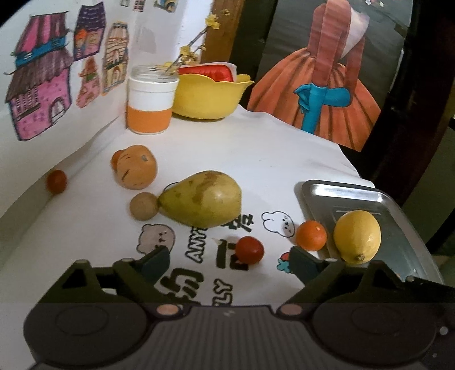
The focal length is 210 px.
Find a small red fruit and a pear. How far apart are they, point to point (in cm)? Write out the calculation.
Small red fruit: at (249, 250), depth ≈ 17.0 cm
Pear: at (204, 197), depth ≈ 16.9 cm
Gap in the image plane ≈ 5.7 cm
Depth gap = 17.0 - 16.9 = 0.1 cm
Straight-line distance = √(gap in the image plane² + depth gap²) = √(5.7² + 0.1²) = 5.7 cm
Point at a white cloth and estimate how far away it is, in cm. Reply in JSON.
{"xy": [256, 148], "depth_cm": 37.2}
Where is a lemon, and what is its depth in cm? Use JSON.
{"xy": [357, 236], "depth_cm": 17.8}
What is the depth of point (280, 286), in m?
0.167
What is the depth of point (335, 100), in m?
0.723
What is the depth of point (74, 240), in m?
0.146
